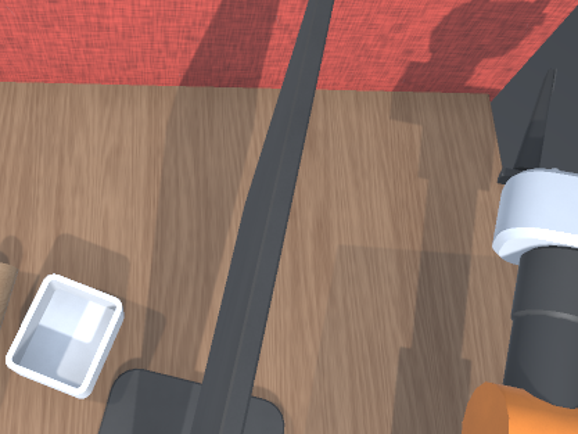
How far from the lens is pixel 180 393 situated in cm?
60.4

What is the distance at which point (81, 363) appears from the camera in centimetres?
60.2

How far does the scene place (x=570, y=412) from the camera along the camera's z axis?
37.4 cm

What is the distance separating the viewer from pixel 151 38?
65.4cm

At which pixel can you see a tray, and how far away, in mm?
[65,336], 609 mm

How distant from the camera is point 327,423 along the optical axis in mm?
630

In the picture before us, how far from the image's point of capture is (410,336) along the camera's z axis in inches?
26.73
